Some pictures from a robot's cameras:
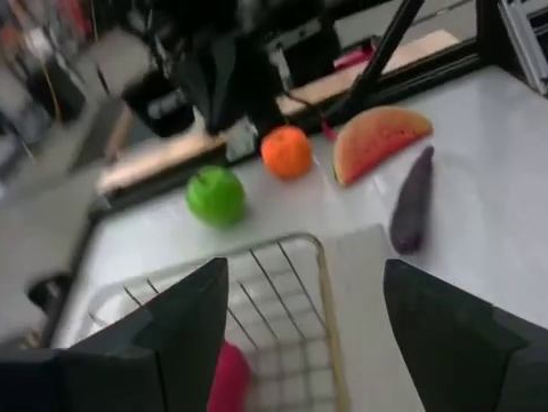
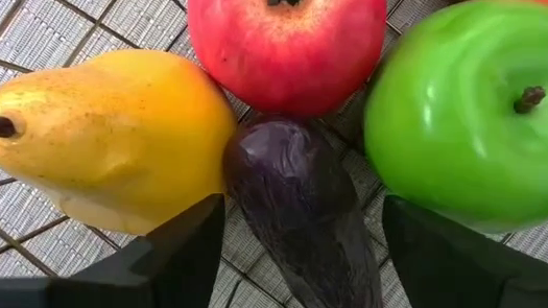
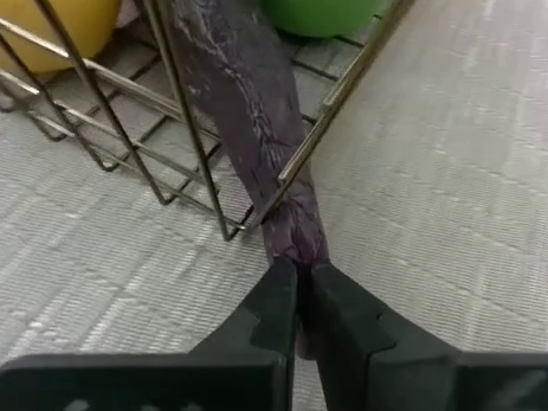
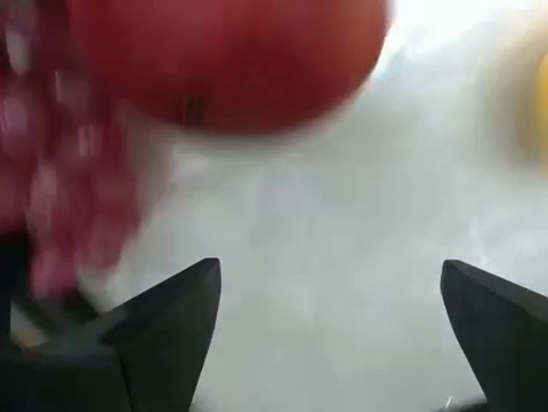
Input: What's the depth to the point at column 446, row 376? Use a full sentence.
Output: The camera sees the point at column 446, row 376 at a depth of 25.4 cm.
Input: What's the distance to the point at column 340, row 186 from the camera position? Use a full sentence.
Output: The point at column 340, row 186 sits 18.9 cm from the camera.
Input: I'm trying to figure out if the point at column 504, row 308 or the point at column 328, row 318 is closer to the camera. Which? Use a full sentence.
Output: The point at column 504, row 308 and the point at column 328, row 318 differ in depth, and the closer of them is the point at column 504, row 308.
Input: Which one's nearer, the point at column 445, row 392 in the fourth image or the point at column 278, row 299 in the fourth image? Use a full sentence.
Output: Of the point at column 445, row 392 in the fourth image and the point at column 278, row 299 in the fourth image, the lower depth value goes to the point at column 278, row 299 in the fourth image.
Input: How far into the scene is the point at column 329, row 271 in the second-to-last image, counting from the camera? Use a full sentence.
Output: The depth of the point at column 329, row 271 in the second-to-last image is 9.4 cm.
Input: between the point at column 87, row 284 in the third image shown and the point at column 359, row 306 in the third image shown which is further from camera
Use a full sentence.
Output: Of the point at column 87, row 284 in the third image shown and the point at column 359, row 306 in the third image shown, the one sitting further away is the point at column 87, row 284 in the third image shown.
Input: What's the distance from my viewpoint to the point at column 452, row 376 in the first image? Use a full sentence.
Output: The estimated depth of the point at column 452, row 376 in the first image from the camera is 7.3 cm.
